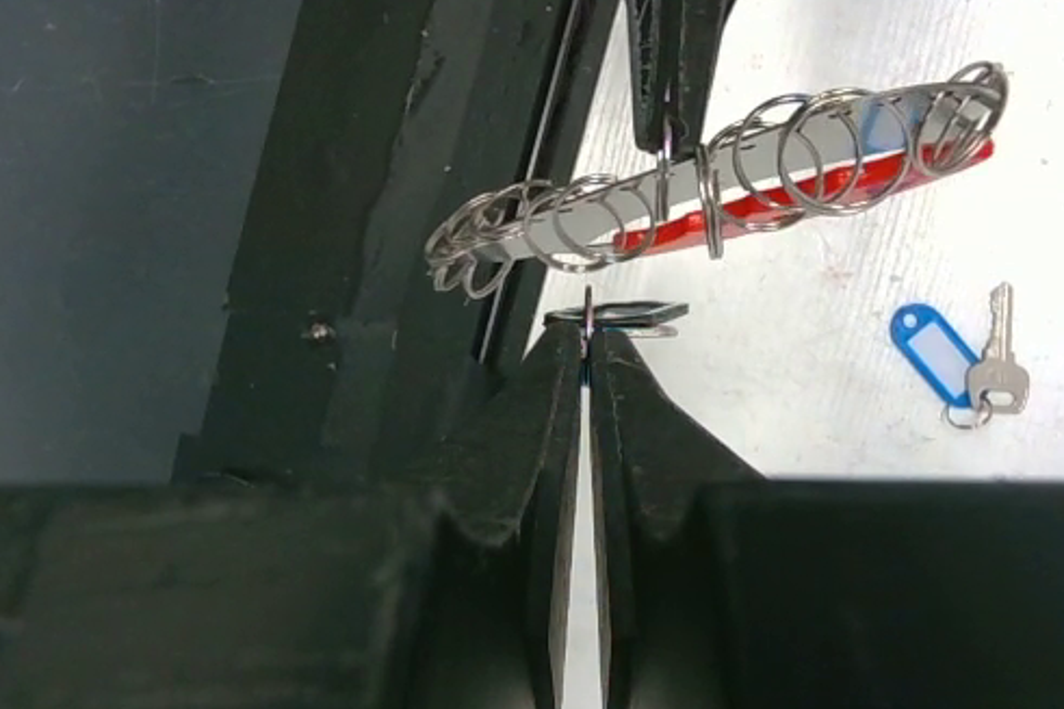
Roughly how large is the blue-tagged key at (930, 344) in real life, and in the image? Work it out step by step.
True span ≈ 4.0 cm
Edge pixels: (899, 309), (965, 384)
Span in pixels = √((965 − 899)² + (384 − 309)²) = 100 px
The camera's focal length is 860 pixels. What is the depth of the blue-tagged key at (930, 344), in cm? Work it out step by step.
Distance = focal length × true span ÷ span in pixels = 860 × 4.0 ÷ 100 = 34.4 cm
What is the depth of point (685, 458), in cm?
8.7
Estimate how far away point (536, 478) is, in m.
0.08
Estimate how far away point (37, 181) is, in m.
0.45
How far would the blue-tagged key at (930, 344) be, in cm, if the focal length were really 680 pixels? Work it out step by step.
Distance = focal length × true span ÷ span in pixels = 680 × 4.0 ÷ 100 = 27.2 cm
